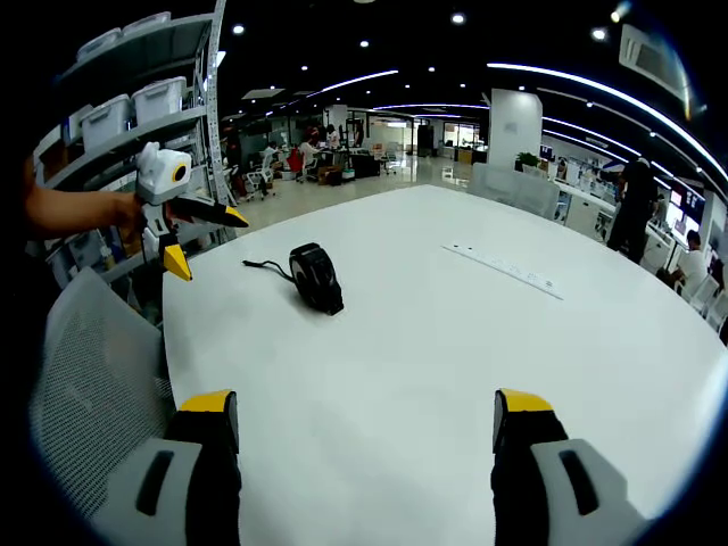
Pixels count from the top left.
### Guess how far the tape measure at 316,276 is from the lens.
13 inches.

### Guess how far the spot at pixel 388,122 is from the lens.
205 inches.

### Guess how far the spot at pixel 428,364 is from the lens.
11 inches.

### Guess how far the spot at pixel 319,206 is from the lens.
128 inches.

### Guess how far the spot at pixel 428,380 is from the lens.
10 inches.

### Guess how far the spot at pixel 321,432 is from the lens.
8 inches.

